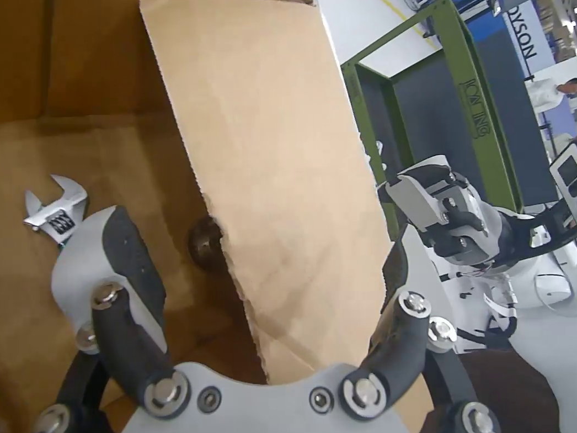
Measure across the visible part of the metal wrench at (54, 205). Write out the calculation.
Physical size ≈ 4.4 cm
Edge pixels: (37, 231), (72, 179)
Size in pixels = √((72 - 37)² + (231 - 179)²) = 63 px
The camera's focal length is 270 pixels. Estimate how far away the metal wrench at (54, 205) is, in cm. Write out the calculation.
Depth = focal length · physical size / size in pixels = 270 · 4.4 / 63 = 18.9 cm
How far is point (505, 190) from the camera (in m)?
0.670
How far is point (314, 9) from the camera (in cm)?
17.3
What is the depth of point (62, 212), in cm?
18.9
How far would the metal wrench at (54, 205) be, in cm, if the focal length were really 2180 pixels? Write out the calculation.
Depth = focal length · physical size / size in pixels = 2180 · 4.4 / 63 = 152.3 cm
